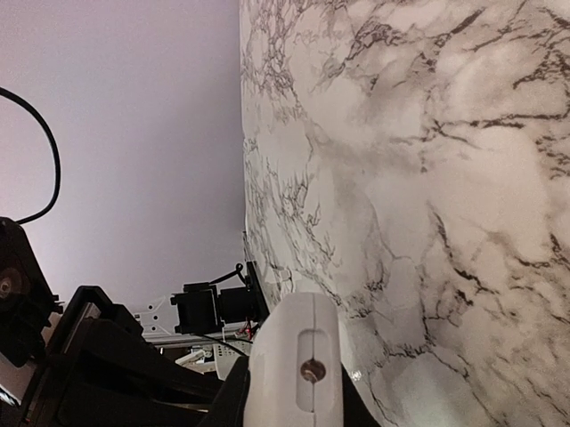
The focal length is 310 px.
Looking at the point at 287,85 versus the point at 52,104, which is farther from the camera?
the point at 52,104

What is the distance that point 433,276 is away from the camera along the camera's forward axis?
0.286 ft

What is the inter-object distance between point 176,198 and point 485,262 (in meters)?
0.64

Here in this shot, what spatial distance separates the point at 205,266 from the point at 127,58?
0.50 metres

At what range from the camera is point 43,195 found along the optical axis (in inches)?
22.14

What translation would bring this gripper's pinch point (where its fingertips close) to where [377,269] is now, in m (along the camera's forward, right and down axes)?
(0.030, 0.040, -0.026)

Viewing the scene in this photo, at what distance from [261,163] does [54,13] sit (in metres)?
0.60

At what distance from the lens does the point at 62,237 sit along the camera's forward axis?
1.987 feet

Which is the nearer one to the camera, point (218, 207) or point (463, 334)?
point (463, 334)

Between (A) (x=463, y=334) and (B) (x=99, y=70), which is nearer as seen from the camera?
(A) (x=463, y=334)

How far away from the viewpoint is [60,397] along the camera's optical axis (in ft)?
0.28

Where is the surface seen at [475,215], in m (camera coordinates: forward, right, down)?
(0.069, 0.051, 0.001)

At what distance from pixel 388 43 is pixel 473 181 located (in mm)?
60

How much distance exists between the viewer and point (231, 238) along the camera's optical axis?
698mm

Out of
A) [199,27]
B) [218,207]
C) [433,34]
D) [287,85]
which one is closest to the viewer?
[433,34]

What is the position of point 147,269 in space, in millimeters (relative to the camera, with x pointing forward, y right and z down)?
(679, -311, 138)

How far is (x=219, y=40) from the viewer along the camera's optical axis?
1.805 ft

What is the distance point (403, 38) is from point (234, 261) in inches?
26.71

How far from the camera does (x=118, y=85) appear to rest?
0.54 metres

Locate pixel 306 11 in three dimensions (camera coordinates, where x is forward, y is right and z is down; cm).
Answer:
(16.9, 1.9, -12.9)

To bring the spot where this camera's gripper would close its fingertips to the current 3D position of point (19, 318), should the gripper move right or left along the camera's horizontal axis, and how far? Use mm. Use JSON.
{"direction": "left", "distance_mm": 92}

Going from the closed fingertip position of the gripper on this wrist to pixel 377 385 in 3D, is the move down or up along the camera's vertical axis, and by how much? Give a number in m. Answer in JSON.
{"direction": "down", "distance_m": 0.032}

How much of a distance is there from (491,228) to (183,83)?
2.018 feet

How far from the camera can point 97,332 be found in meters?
0.11

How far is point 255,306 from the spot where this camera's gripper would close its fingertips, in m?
0.43

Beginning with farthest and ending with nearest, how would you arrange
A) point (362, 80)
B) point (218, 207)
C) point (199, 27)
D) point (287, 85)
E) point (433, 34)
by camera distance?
point (218, 207) > point (199, 27) > point (287, 85) > point (362, 80) > point (433, 34)

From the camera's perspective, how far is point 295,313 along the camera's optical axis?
0.07 m
